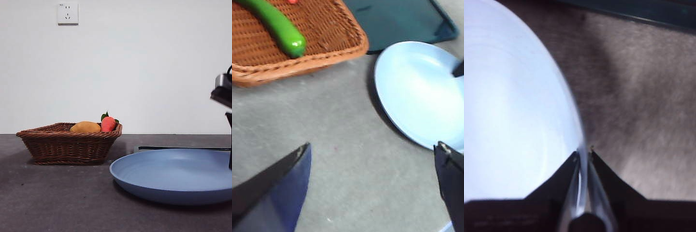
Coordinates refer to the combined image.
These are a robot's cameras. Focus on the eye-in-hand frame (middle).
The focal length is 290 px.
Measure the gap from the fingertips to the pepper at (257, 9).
322 mm
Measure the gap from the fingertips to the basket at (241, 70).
207 mm
